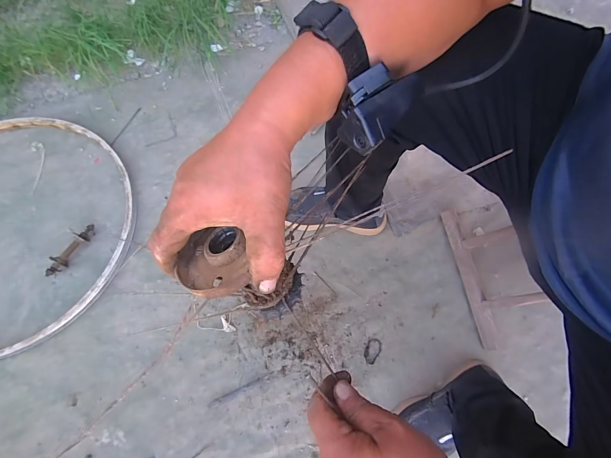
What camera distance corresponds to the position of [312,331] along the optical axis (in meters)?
0.66

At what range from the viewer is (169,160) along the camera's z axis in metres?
0.79

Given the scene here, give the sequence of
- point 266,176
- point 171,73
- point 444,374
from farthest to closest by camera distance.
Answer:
point 171,73
point 444,374
point 266,176

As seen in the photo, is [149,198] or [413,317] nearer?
[413,317]

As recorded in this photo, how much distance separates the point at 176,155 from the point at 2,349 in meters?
0.54

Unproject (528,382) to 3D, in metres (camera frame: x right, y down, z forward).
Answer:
(0.466, 0.322, 0.634)

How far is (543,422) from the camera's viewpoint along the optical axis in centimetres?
61.4

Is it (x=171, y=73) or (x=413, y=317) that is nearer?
(x=413, y=317)

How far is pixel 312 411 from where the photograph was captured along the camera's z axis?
0.749 ft

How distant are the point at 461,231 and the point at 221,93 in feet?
2.40

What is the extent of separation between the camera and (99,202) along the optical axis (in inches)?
29.10

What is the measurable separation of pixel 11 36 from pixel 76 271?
29.22 inches

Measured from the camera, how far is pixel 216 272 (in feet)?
0.76

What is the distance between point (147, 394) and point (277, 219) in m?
0.59

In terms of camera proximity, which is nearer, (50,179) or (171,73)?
(50,179)

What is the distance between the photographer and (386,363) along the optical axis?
2.090 feet

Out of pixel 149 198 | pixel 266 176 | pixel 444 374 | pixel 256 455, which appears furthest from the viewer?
pixel 149 198

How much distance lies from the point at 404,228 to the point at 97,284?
693mm

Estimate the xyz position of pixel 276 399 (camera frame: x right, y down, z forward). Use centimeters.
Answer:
(-5.8, 34.2, 60.8)

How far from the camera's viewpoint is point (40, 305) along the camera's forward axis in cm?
65.1

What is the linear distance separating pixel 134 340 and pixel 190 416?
7.63 inches

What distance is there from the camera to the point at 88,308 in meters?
0.65

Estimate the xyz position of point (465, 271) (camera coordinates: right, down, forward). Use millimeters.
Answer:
(362, 96, 688)
